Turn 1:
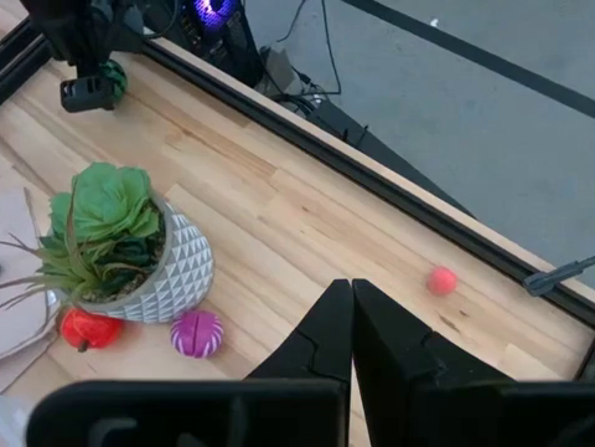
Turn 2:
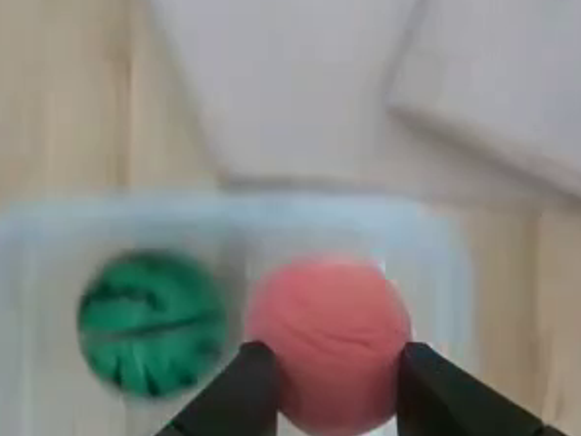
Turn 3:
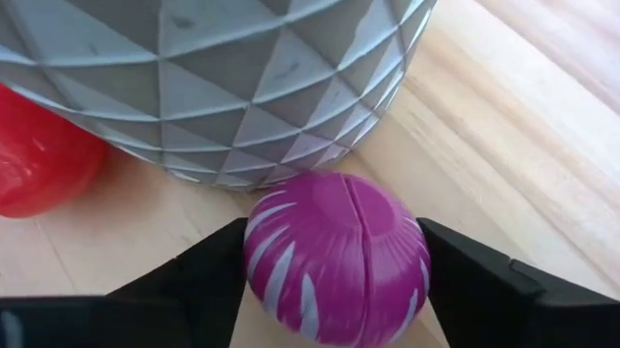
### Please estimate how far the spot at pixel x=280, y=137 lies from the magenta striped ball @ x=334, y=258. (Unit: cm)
approximately 3.2 cm

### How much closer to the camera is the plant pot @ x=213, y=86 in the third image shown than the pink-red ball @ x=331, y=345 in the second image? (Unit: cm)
4.8 cm

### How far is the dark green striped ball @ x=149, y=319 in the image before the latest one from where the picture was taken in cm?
approximately 22.8 cm

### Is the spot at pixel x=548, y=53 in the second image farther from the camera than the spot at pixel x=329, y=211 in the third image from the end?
nope

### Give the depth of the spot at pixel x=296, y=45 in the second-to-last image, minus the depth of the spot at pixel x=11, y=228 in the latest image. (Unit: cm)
15.2 cm

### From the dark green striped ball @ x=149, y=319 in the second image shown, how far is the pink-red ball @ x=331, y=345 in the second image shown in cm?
approximately 14.0 cm

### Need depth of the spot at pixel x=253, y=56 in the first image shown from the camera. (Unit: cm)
approximately 135.8 cm

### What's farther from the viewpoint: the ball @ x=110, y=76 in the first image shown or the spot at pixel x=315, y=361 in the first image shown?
the ball @ x=110, y=76 in the first image shown

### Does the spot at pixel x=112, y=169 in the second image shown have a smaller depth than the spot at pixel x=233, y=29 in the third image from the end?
yep

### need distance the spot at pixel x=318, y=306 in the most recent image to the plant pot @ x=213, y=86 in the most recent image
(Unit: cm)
approximately 5.4 cm

